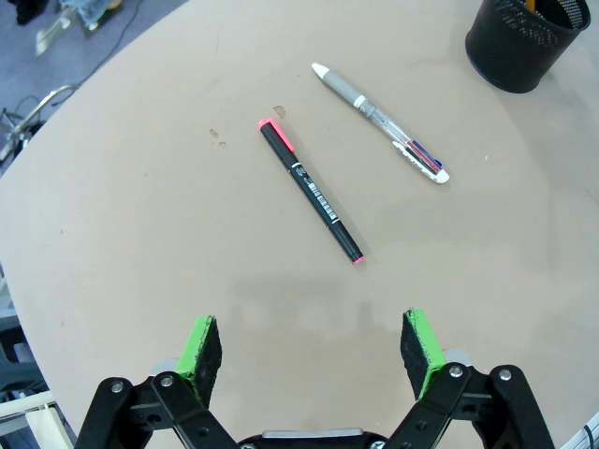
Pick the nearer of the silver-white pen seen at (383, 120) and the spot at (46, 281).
the silver-white pen seen at (383, 120)
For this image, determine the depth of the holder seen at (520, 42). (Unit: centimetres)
17.9 centimetres
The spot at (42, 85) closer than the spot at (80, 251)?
no
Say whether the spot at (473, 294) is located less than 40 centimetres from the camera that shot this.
yes
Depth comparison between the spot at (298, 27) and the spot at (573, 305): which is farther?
the spot at (298, 27)
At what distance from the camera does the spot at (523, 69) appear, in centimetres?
20.5 centimetres
